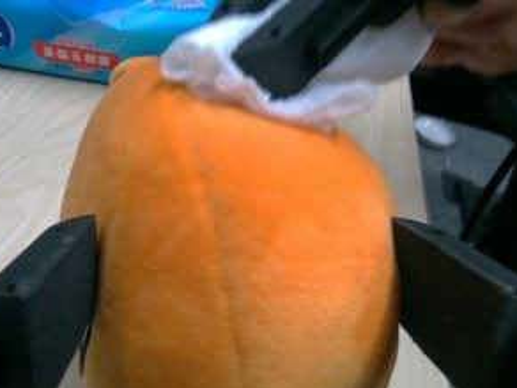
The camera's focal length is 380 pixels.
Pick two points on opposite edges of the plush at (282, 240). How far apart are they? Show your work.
Actual size: about 6.6 cm
Edge pixels: (98, 240), (392, 240)
Size in pixels = 392 - 98 = 294 px
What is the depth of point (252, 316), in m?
0.069
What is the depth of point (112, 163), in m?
0.087
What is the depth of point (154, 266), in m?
0.075
